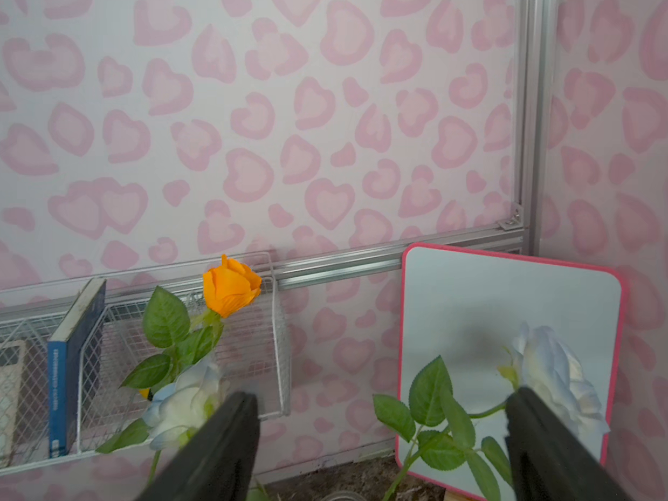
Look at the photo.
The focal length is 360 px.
**Question:** Scanning this photo from top to bottom, which do you reach first, the bluish-white rose at x=546, y=366 or the orange rose at x=230, y=280? Answer in JSON.
**Answer:** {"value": "the orange rose"}

**Question:** Listing them left to right as the camera sees them, which should I name first, the orange rose at x=230, y=280 or the bluish-white rose at x=546, y=366? Answer in JSON.
**Answer:** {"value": "the orange rose"}

**Question:** To find the whiteboard at x=471, y=294 in a copy of this photo flipped top-to-bottom, should you look on the left or right? Answer in JSON.
**Answer:** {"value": "right"}

**Question:** If I slice the image with a vertical cut through the gripper, which piece, left or right, would contain the orange rose at x=230, y=280? Answer in JSON.
**Answer:** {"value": "left"}

**Question:** To tow the bluish-white rose at x=546, y=366 toward the nearer side edge of the picture, do you pull it right? Answer in JSON.
**Answer:** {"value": "yes"}

**Question:** If this photo were converted to a disparity image with closer points shown lighter, which would be lighter, the bluish-white rose at x=546, y=366 or the orange rose at x=230, y=280? Answer in JSON.
**Answer:** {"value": "the bluish-white rose"}

